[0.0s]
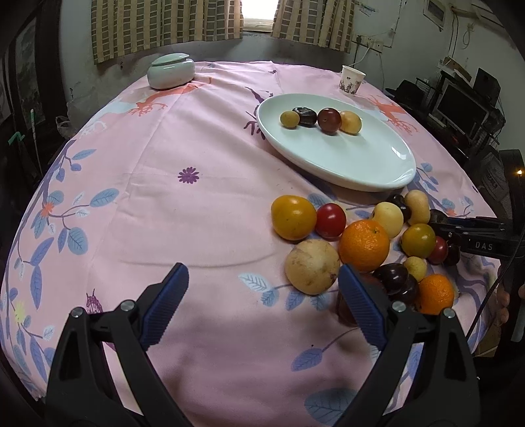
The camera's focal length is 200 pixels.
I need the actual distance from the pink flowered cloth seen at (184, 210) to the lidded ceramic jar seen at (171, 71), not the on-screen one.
approx. 43.6 cm

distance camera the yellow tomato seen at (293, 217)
approx. 15.9 cm

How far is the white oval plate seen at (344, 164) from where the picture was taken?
approx. 25.0 cm

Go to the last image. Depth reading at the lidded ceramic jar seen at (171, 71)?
approx. 38.9 cm

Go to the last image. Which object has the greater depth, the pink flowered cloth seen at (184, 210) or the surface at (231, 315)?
the pink flowered cloth seen at (184, 210)

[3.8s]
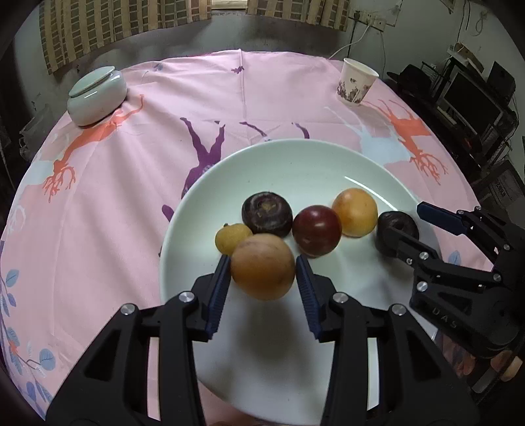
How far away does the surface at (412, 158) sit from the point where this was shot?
approx. 25.6 cm

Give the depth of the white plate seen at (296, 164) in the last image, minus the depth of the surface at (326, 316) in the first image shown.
6.6 cm

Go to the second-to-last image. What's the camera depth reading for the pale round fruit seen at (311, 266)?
approx. 13.2 cm

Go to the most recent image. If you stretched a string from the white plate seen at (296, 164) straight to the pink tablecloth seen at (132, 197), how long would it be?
approx. 17.7 cm

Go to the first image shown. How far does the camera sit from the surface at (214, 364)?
approx. 10.4 cm

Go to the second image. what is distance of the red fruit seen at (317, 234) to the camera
approx. 14.2 cm

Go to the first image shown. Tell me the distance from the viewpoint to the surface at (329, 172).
approx. 19.1 cm

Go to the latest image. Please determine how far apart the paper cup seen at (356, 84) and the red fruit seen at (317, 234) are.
approx. 30.9 cm

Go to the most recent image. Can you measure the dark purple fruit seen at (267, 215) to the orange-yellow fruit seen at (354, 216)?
approx. 7.5 cm

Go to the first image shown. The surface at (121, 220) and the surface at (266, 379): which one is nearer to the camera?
the surface at (266, 379)

